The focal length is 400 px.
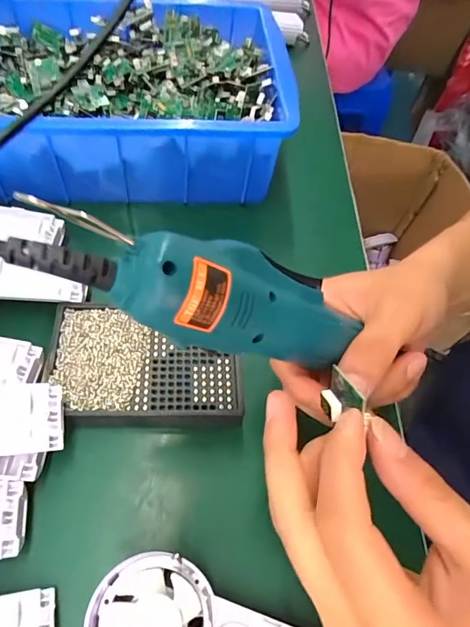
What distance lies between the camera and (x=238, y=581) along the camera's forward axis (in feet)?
0.762

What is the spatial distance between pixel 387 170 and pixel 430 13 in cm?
55.2

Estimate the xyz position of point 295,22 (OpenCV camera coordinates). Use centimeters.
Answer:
(7.5, -37.1, 55.6)

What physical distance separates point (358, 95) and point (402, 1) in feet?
0.659

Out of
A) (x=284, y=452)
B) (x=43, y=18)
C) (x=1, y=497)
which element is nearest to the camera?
(x=284, y=452)

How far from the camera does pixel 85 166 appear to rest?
13.64 inches

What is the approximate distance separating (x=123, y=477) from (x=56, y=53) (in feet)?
1.399

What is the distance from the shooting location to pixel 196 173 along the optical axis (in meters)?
0.368

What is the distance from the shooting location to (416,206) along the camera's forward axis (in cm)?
107.9

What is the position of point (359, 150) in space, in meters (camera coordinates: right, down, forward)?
(0.292, -0.383, 1.020)

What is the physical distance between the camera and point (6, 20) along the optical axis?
407 mm

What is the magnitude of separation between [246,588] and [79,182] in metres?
0.342

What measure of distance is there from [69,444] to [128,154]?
239 mm

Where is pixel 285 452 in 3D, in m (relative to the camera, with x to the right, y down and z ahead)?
(0.021, 0.058, 0.164)

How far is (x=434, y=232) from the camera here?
3.606 ft

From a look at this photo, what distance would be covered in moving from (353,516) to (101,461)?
0.621ft

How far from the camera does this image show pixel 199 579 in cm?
20.9

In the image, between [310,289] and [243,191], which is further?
[243,191]

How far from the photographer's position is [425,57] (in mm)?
1458

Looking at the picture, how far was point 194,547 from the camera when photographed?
0.794ft

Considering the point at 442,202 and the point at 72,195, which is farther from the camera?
the point at 442,202

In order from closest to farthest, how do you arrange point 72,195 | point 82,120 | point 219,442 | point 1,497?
1. point 1,497
2. point 219,442
3. point 82,120
4. point 72,195

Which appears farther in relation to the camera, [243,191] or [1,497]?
[243,191]
